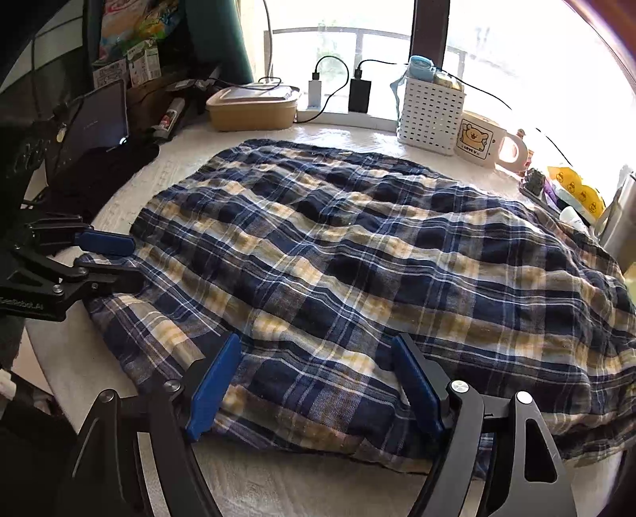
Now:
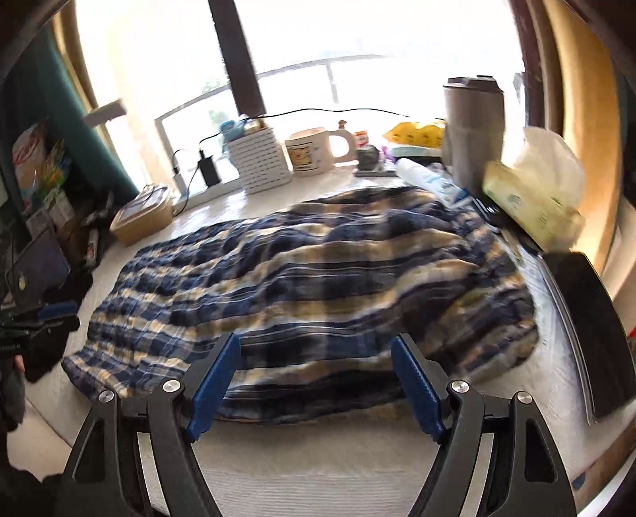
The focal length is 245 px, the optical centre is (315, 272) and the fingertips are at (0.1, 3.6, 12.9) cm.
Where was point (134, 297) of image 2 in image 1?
[252, 200]
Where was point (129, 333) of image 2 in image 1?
[237, 260]
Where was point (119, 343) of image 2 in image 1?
[200, 265]
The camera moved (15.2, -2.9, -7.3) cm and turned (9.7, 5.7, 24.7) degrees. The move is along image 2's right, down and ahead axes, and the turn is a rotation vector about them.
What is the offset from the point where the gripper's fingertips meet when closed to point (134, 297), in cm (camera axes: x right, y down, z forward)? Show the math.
Same point in image 1: (252, 200)
Lens distortion: too large to triangulate
Estimated depth: about 25.2 cm
Right of the camera: about -23.3 cm
Down from the camera: about 3.2 cm
Offset = (right, down, depth) - fingertips = (-23.3, 3.2, 25.2) - (0.1, 3.6, 12.9) = (-23.4, -0.4, 12.3) cm
Between the fingers? no
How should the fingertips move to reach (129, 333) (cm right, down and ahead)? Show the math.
Same point in image 1: (237, 260)
Lens distortion: too large to triangulate
Estimated depth: about 20.8 cm
Right of the camera: about -20.6 cm
Down from the camera: about 6.7 cm
Offset = (right, down, depth) - fingertips = (-20.6, 6.7, 20.8) - (0.1, 3.6, 12.9) = (-20.7, 3.1, 7.9) cm
Between the fingers? no
